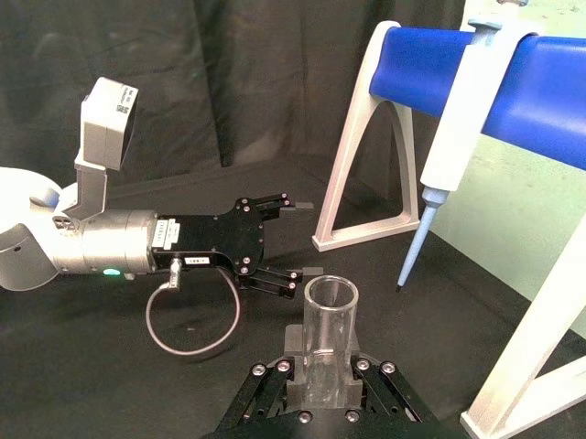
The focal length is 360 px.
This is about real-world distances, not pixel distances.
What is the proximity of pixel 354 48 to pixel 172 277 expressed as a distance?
23.63 inches

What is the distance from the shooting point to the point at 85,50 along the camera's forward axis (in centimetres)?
57.0

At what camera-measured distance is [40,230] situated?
0.28 meters

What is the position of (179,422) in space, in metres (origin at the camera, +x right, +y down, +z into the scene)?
(-0.093, 0.167, 0.294)

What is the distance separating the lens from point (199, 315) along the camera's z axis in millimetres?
396

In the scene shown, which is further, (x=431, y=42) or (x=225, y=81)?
(x=225, y=81)

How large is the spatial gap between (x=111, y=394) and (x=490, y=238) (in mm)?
783

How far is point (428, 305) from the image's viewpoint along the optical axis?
40.9 centimetres

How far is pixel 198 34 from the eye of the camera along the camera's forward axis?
61.1cm

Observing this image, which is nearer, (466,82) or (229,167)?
(466,82)

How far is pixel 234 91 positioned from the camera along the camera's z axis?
26.95 inches

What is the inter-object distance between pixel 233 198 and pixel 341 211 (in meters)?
0.20

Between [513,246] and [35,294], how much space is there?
0.83 m

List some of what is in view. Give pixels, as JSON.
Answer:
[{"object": "test tube", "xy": [329, 334]}]

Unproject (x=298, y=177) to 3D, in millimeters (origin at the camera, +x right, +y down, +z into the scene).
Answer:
(11, -83, 704)

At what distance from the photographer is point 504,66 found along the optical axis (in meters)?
0.24

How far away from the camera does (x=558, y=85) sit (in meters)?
0.22

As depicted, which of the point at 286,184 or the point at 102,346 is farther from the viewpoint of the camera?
the point at 286,184
